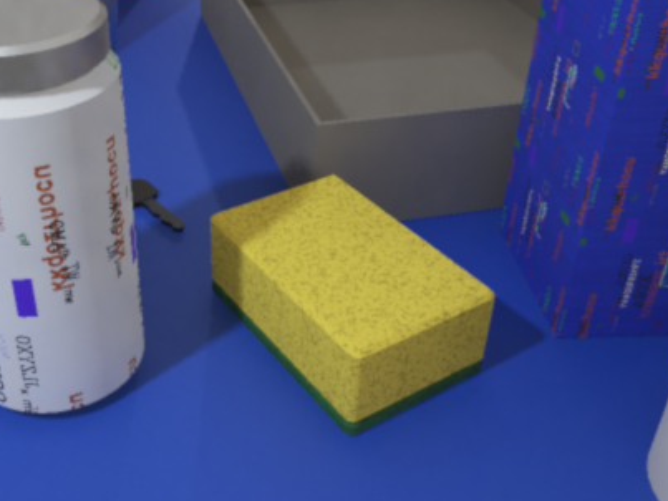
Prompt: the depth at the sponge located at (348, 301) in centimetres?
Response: 31.4 cm.

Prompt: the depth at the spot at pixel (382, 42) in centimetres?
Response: 61.2 cm.

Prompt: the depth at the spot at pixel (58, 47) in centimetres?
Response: 23.6 cm.

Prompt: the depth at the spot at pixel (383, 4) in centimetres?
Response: 67.7 cm.

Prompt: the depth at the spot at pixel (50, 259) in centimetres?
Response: 26.9 cm.

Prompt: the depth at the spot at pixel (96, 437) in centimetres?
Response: 30.6 cm.

